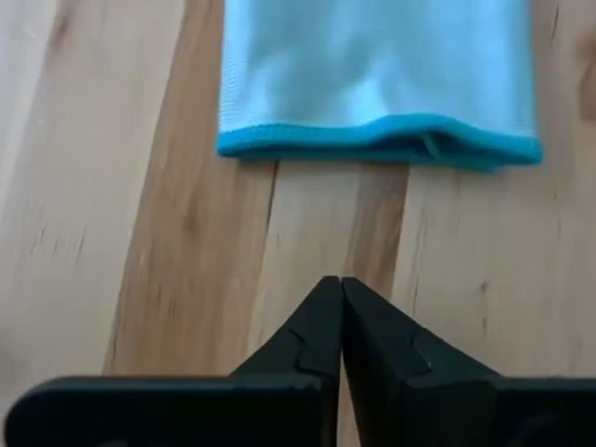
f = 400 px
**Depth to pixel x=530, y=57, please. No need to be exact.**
13 cm

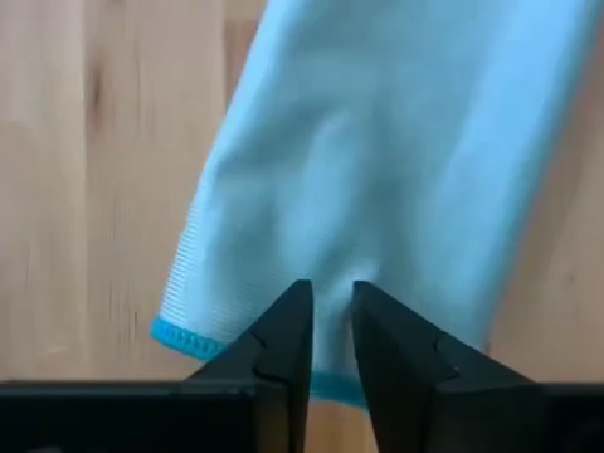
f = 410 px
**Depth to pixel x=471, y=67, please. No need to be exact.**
13 cm

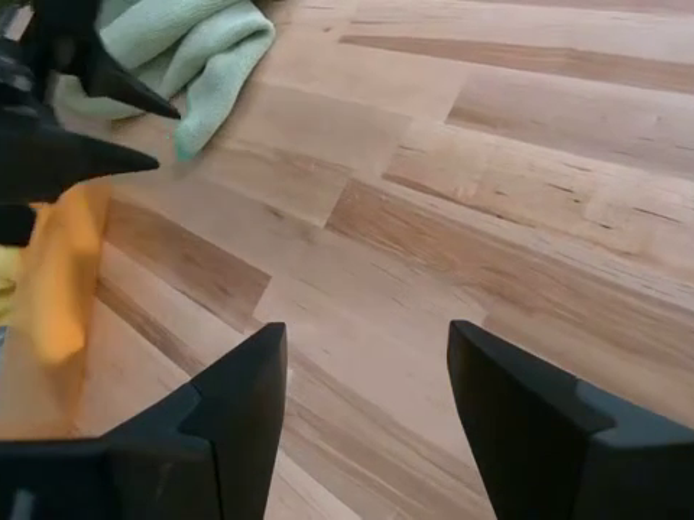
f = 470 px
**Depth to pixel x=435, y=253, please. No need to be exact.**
28 cm

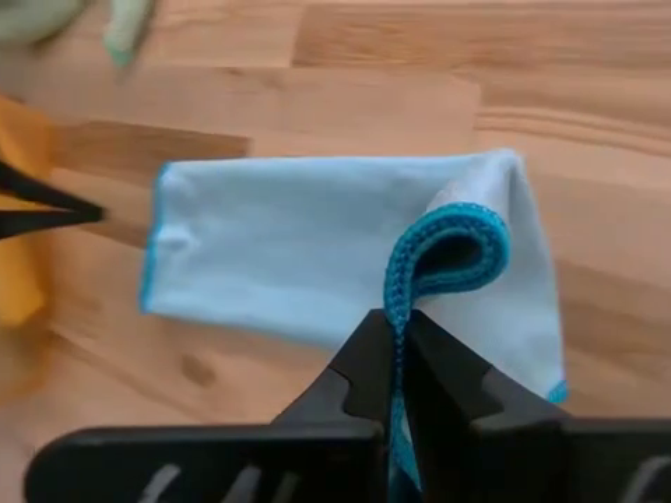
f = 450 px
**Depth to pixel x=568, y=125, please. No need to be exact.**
20 cm

